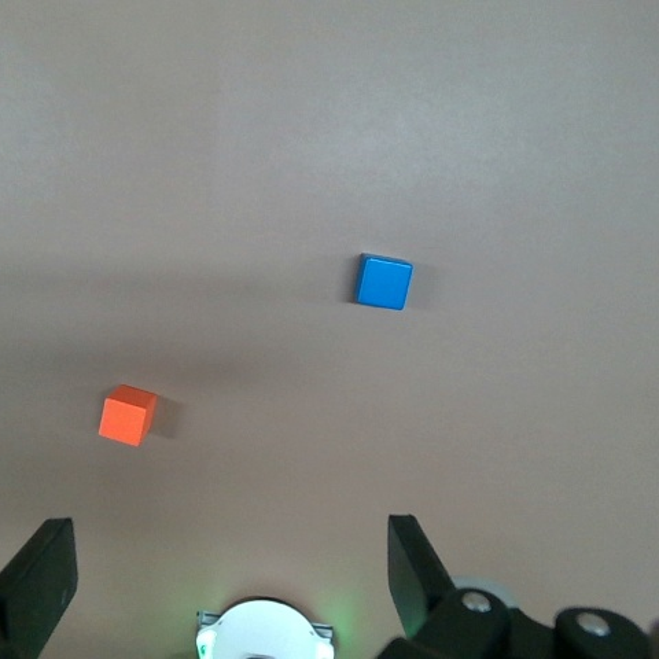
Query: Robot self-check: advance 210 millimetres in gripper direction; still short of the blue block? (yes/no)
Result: yes
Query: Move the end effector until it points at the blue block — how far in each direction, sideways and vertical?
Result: 137 millimetres to the right, 70 millimetres up
